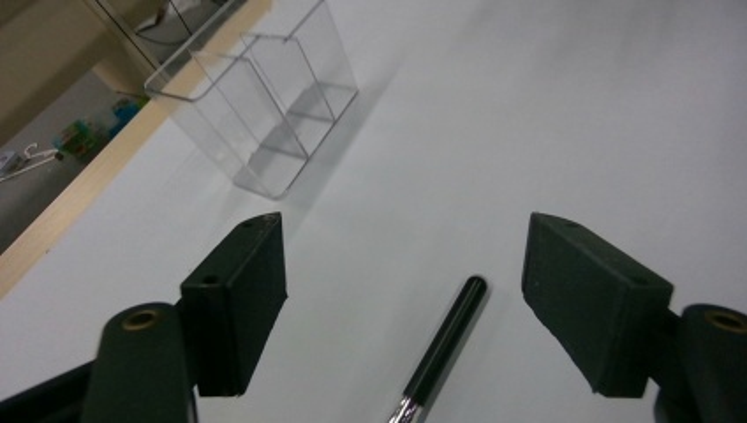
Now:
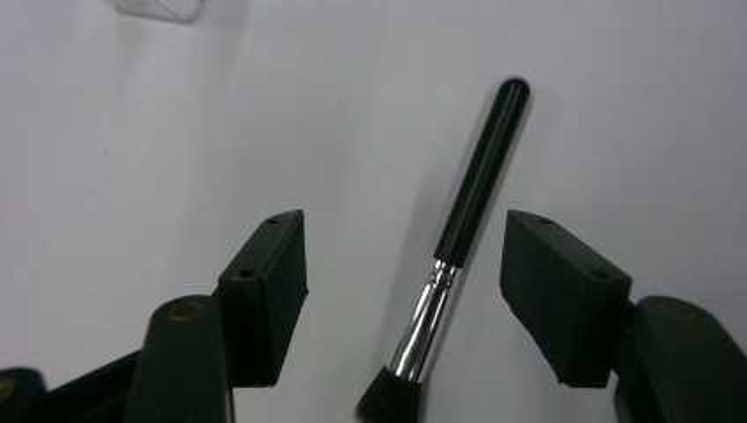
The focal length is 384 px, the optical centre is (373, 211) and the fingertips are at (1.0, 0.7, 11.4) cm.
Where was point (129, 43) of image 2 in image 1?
[233, 205]
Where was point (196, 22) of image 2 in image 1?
[282, 199]
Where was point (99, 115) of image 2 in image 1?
[194, 244]
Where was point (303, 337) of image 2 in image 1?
out of view
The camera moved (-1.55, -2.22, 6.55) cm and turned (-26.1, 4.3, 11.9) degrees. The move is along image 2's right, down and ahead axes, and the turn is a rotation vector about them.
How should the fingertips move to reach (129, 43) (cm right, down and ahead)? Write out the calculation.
Same point in image 1: (233, 205)
Lens distortion: small
Corrected for the turn = (233, 205) rotated by (26.1, -4.3, -11.9) degrees = (165, 52)
Disparity in x = 165 - 129 = 36 px
Pixels from centre = 165 - 373 = -208 px
Depth = (focal length * move right - pixels from centre * move ahead) / disparity = (384 * (-1.55) - (-208) * 6.55) / 36 = (-595.2 - (-1362.4)) / 36 = 767.2 / 36 = 21.3 cm
Right of the camera ≈ -13.8 cm
Down from the camera ≈ -9.4 cm
From the fingertips = (right, down, depth) - fingertips = (-13.8, -9.4, 21.3) - (1.0, 0.7, 11.4) = (-14.8, -10.1, 9.9) cm
Would the fingertips close on that exact spot? no
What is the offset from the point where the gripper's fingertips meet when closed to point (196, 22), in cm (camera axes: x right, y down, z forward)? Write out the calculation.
Same point in image 1: (282, 199)
Lens distortion: small
Corrected for the turn = (282, 199) rotated by (26.1, -4.3, -11.9) degrees = (217, 33)
Disparity in x = 217 - 196 = 21 px
Pixels from centre = 217 - 373 = -156 px
Depth = (focal length * move right - pixels from centre * move ahead) / disparity = (384 * (-1.55) - (-156) * 6.55) / 21 = (-595.2 - (-1021.8)) / 21 = 426.6 / 21 = 20.3 cm
Right of the camera ≈ -9.4 cm
Down from the camera ≈ -10.2 cm
From the fingertips = (right, down, depth) - fingertips = (-9.4, -10.2, 20.3) - (1.0, 0.7, 11.4) = (-10.4, -10.9, 8.9) cm
Would the fingertips close on that exact spot? no
